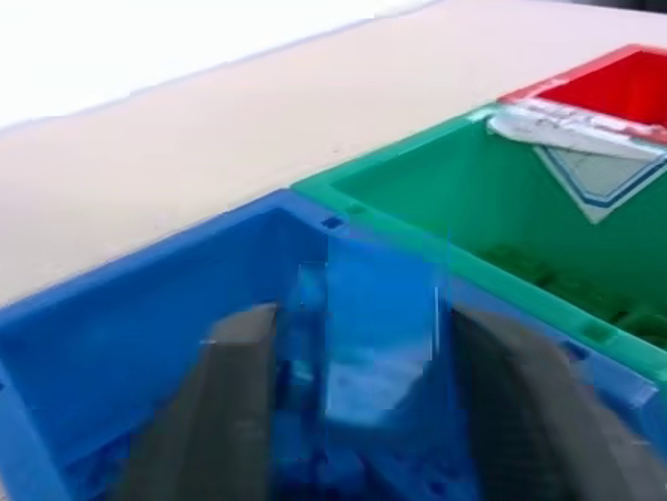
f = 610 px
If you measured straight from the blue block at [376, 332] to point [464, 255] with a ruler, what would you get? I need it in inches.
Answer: They're about 3.4 in apart.
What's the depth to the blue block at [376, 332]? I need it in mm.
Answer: It's about 97 mm away.
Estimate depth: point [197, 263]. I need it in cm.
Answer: Around 19.9 cm.
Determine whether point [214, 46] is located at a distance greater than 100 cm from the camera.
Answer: no
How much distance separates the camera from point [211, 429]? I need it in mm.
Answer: 64 mm or so.
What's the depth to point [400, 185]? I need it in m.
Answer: Its depth is about 0.241 m.
